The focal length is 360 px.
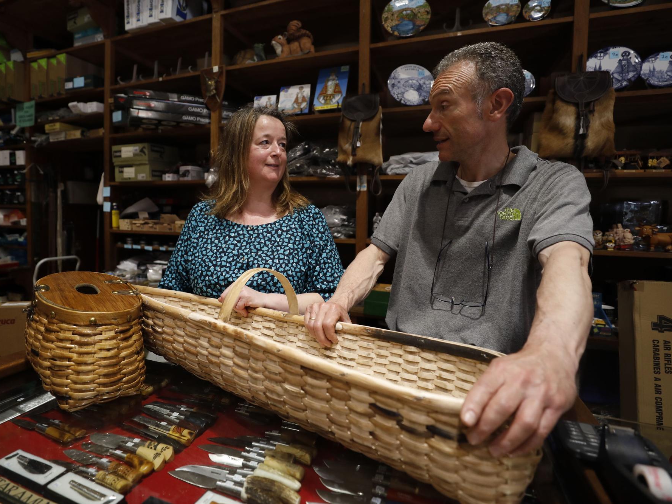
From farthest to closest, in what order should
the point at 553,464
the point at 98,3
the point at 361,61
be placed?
the point at 98,3, the point at 361,61, the point at 553,464

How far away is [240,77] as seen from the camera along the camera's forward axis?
263 cm

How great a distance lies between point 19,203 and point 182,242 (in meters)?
3.44

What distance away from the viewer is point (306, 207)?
160cm

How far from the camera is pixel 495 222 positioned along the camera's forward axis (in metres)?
1.08

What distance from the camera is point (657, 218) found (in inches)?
77.2

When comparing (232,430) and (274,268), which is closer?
(232,430)

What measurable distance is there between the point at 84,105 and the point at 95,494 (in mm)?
3482

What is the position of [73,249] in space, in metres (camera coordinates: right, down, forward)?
(-2.83, -0.02, 3.78)

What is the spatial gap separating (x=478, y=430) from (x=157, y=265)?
2.95 m

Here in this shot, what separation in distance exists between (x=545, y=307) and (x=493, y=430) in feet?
0.99

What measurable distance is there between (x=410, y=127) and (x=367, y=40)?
2.04 ft

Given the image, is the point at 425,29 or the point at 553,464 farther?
the point at 425,29

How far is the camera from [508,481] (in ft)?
1.44

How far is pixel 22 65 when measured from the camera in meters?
3.38

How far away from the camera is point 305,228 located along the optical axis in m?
1.51

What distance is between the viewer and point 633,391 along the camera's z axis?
5.16 ft

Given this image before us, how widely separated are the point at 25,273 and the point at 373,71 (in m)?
4.03

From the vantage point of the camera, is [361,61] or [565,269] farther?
[361,61]

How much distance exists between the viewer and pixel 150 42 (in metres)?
2.89

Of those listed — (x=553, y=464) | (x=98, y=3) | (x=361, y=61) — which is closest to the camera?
(x=553, y=464)

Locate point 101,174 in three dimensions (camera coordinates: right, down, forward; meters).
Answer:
(-2.67, -0.88, 4.00)

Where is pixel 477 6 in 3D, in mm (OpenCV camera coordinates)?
(914, -1588, 2355)
